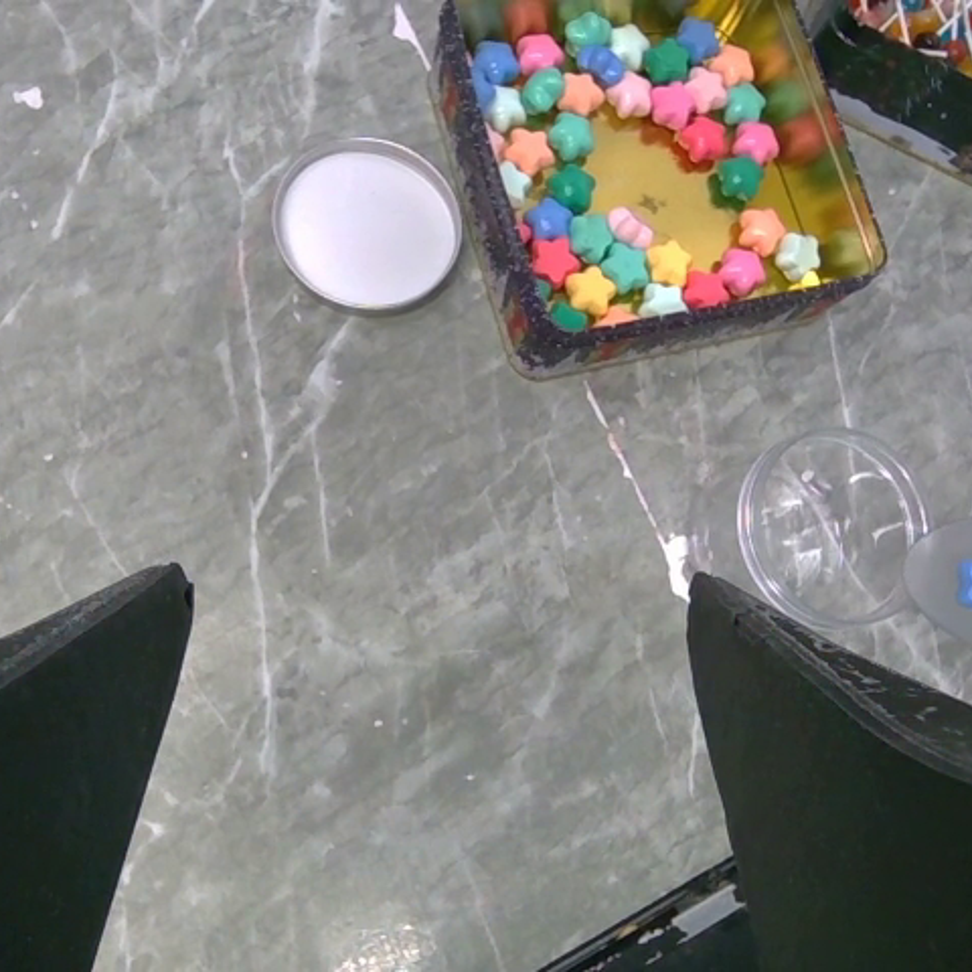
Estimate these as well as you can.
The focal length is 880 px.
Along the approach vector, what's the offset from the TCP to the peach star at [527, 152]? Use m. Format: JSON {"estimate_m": 0.300}
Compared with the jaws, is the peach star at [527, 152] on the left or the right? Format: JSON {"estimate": "right"}
